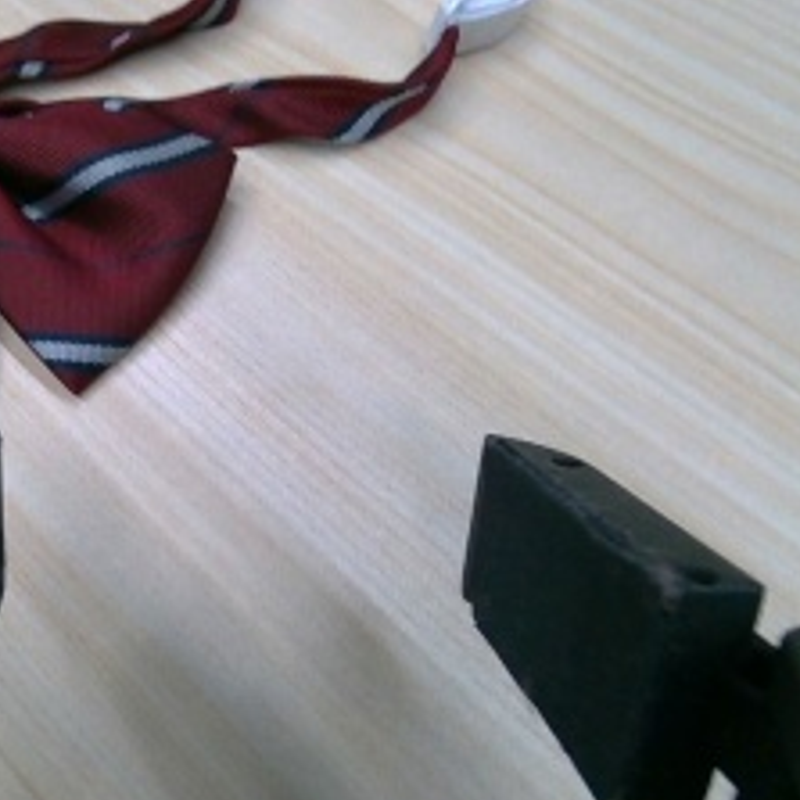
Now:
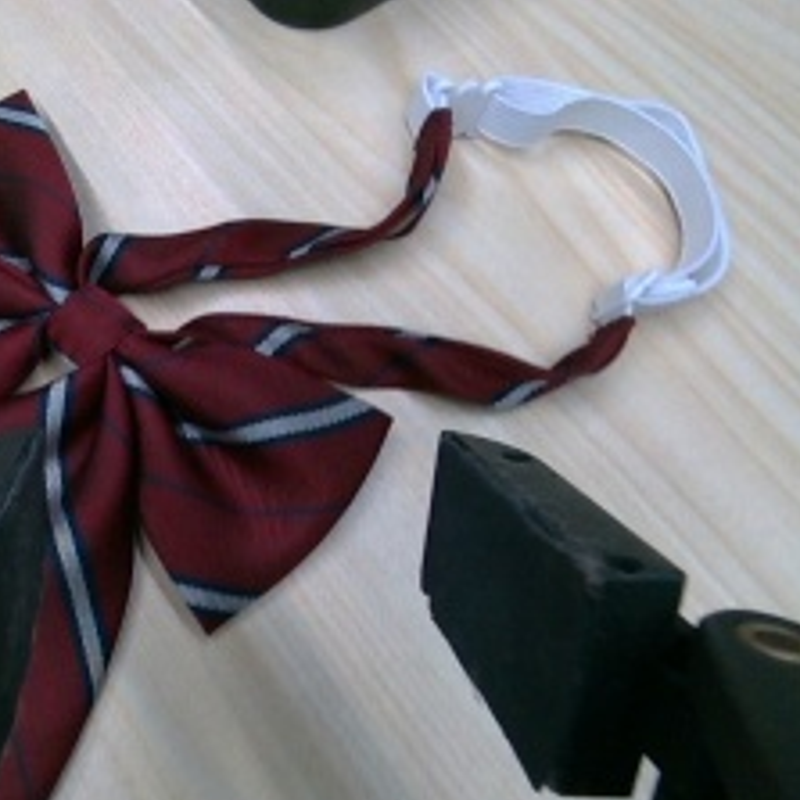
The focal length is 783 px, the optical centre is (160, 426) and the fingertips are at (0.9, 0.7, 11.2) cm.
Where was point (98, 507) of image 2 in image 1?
out of view
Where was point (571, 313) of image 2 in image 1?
[400, 56]
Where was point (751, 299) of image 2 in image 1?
[571, 23]
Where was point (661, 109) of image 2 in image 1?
out of view
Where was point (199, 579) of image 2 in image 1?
[54, 333]
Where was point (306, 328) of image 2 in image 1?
[138, 102]
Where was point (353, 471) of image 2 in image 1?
[206, 203]
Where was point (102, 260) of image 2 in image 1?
out of view
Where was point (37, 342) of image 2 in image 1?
out of view
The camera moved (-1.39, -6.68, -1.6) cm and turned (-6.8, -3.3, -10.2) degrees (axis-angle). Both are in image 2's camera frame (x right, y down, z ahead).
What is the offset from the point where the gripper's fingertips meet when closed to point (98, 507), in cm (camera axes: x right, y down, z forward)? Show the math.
In image 1: out of view, so can't triangulate
Depth by eye: about 15.9 cm
Right of the camera = (x - centre x) * depth / focal length = (98 - 160) * 15.9 / 783 = -1.3 cm
Down from the camera = (y - centre y) * depth / focal length = (507 - 426) * 15.9 / 783 = 1.6 cm
Offset = (right, down, depth) - fingertips = (-1.3, 1.6, 15.9) - (0.9, 0.7, 11.2) = (-2.2, 0.9, 4.7) cm
Would closing now pinch that exact spot? no
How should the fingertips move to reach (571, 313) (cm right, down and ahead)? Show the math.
In image 1: (400, 56)
Lens distortion: small
Corrected for the turn = (400, 56) rotated by (6.8, 3.3, 10.2) degrees = (544, -16)
Disparity in y = -16 - 313 = -329 px
Pixels from centre = -16 - 426 = -442 px
Depth = (focal length * move down - pixels from centre * move ahead) / disparity = (783 * (-6.68) - (-442) * (-1.6)) / (-329) = (-5230.44 - 707.2) / (-329) = -5937.64 / (-329) = 18.0 cm
Right of the camera = (x - centre x) * depth / focal length = (571 - 160) * 18.0 / 783 = 9.4 cm
Down from the camera = (y - centre y) * depth / focal length = (313 - 426) * 18.0 / 783 = -2.6 cm
Offset = (right, down, depth) - fingertips = (9.4, -2.6, 18.0) - (0.9, 0.7, 11.2) = (8.5, -3.3, 6.8) cm
Would closing now pinch that exact spot? no
